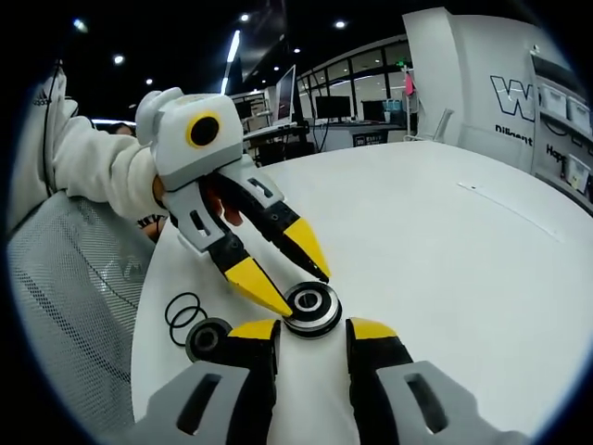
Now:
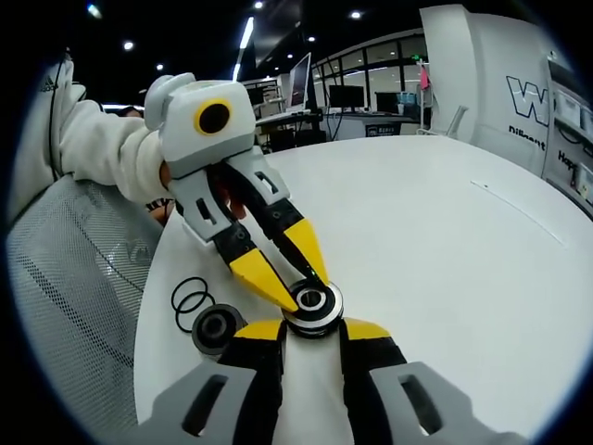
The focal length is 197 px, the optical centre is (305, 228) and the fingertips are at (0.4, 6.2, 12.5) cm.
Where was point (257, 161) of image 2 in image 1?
[249, 169]
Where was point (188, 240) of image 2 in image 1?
[181, 255]
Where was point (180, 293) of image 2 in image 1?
[173, 308]
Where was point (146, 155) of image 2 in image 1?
[138, 170]
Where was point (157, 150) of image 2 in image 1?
[148, 165]
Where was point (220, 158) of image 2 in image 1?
[213, 168]
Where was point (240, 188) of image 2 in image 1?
[235, 195]
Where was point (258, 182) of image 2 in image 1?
[252, 188]
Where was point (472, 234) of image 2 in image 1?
[462, 235]
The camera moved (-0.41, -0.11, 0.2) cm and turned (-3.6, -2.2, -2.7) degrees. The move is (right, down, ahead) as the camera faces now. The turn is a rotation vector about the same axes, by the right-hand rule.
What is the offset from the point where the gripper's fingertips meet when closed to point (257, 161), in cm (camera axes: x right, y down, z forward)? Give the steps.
In image 1: (249, 169)
Lens distortion: small
With the camera's turn undone = (249, 169) rotated by (3.6, 2.2, 2.7) degrees = (259, 153)
Disparity in y = 153 − 161 = -8 px, too small to triangulate
Depth by eye ≈ 15.2 cm
Right of the camera ≈ -3.9 cm
Down from the camera ≈ -5.5 cm
From the fingertips = (right, down, depth) − fingertips = (-3.9, -5.5, 15.2) − (0.4, 6.2, 12.5) = (-4.3, -11.7, 2.7) cm
Between the fingers? no
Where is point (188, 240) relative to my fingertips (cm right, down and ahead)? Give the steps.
In image 1: (181, 255)
Lens distortion: too large to triangulate
Depth by eye ≈ 23.2 cm
Right of the camera ≈ -15.7 cm
Down from the camera ≈ 1.7 cm
From the fingertips = (right, down, depth) − fingertips = (-15.7, 1.7, 23.2) − (0.4, 6.2, 12.5) = (-16.1, -4.5, 10.7) cm
Between the fingers? no
